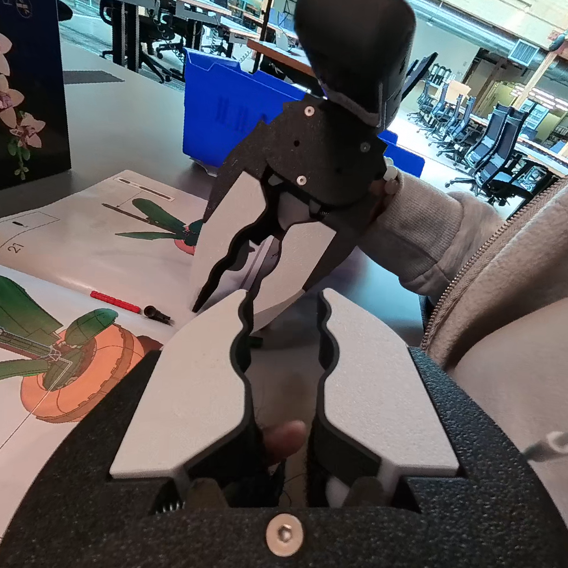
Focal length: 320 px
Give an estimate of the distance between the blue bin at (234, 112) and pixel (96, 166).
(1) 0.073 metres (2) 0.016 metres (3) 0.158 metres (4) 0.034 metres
3
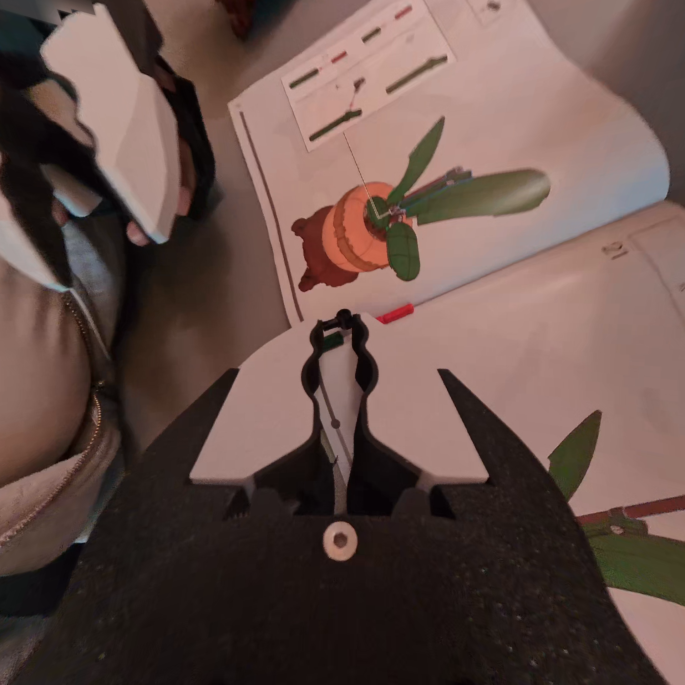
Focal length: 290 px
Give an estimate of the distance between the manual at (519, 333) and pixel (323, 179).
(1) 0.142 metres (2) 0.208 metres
1
